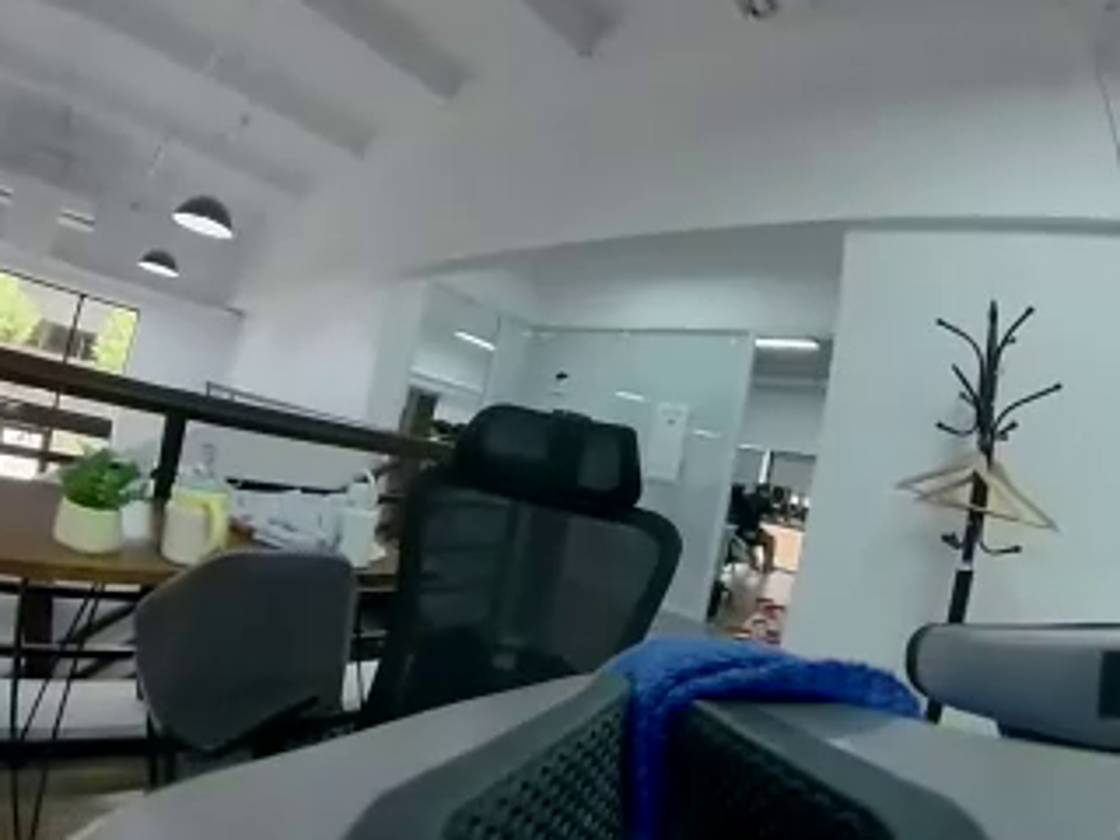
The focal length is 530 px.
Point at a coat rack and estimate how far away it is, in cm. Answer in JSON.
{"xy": [995, 425], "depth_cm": 135.0}
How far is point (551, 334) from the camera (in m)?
5.393
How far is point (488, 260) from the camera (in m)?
3.184
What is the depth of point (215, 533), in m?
0.772
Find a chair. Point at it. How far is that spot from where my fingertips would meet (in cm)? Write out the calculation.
Where the fingertips would meet: at (678, 662), depth ≈ 11.0 cm
Chair: at (530, 568), depth ≈ 94.1 cm
Forward = object depth - fingertip depth = 94.1 - 11.0 = 83.1 cm
Right of the fingertips ≈ -21.4 cm
Down from the fingertips ≈ 22.1 cm
Distance = √(forward² + right² + down²) = √(83.1² + (-21.4)² + 22.1²) = 88.6 cm
